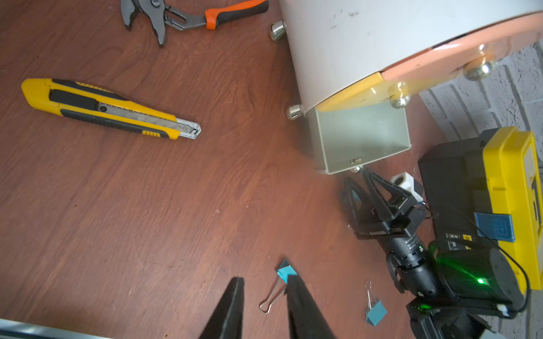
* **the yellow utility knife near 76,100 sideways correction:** Left 192 millimeters.
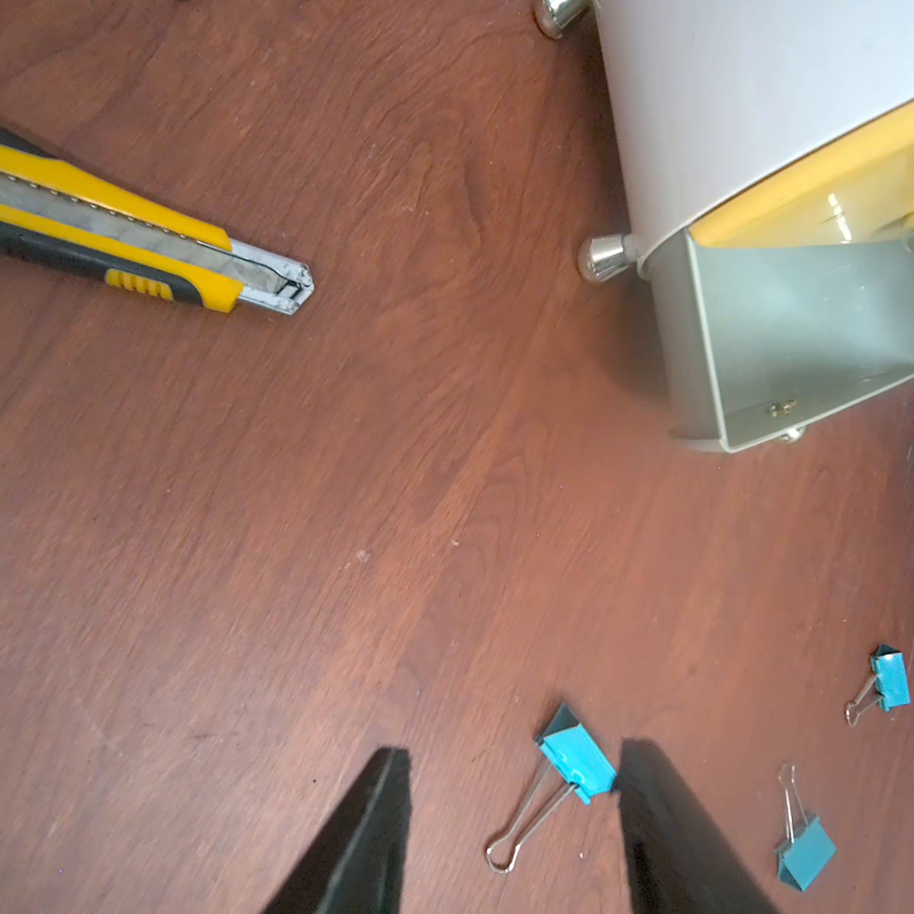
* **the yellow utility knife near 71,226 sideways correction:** Left 143 millimeters.
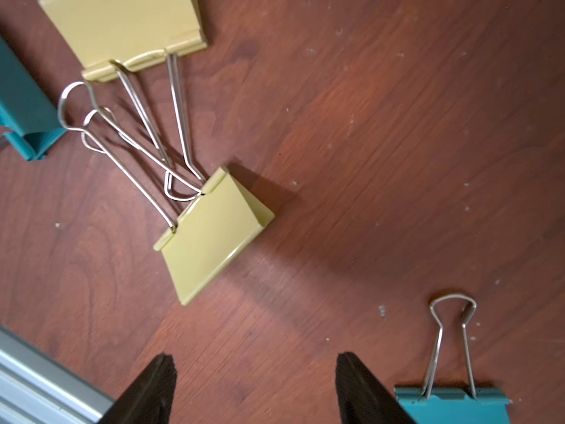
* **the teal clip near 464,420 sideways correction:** Right 105 millimeters.
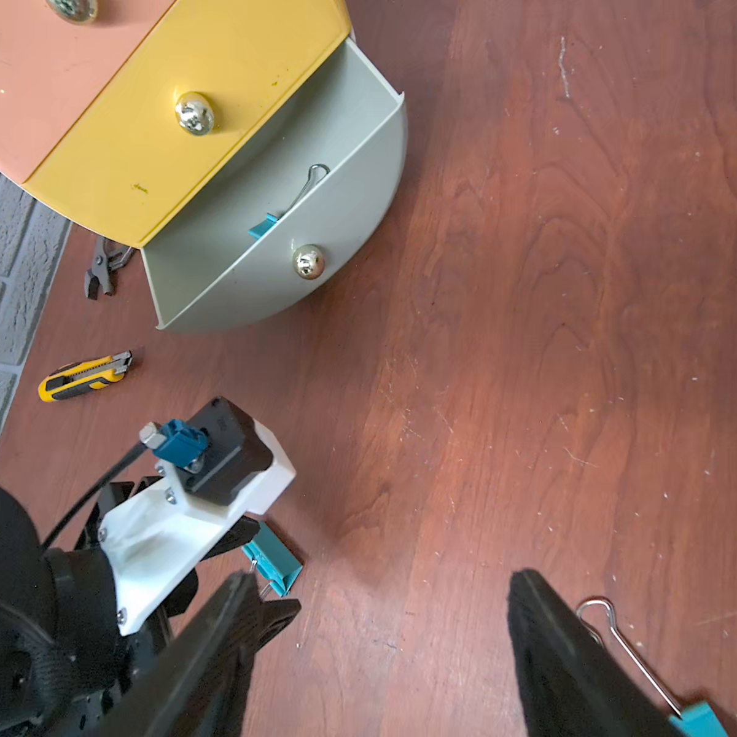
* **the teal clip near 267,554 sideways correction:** Left 91 millimeters.
